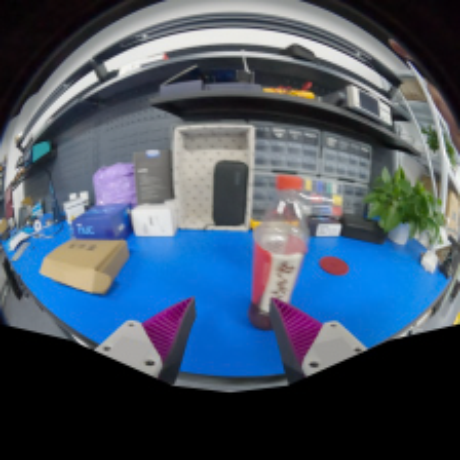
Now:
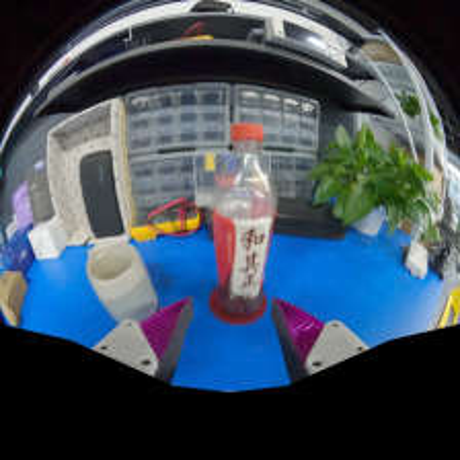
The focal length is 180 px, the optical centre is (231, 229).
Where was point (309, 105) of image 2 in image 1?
[365, 149]
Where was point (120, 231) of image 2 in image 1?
[240, 222]
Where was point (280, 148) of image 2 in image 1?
[346, 180]
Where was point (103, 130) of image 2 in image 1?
[231, 144]
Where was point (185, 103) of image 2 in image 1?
[292, 139]
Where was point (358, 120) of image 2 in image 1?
[396, 157]
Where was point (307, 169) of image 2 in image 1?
[361, 195]
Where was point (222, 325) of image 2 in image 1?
[330, 275]
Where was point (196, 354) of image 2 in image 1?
[321, 287]
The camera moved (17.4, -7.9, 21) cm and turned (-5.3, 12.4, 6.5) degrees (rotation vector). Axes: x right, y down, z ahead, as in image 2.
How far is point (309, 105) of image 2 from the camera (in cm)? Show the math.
Same point in image 1: (365, 149)
Lens distortion: too large to triangulate
Depth ≈ 41.0 cm
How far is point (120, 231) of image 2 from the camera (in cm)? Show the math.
Same point in image 1: (240, 222)
Lens distortion: too large to triangulate
Depth ≈ 38.8 cm
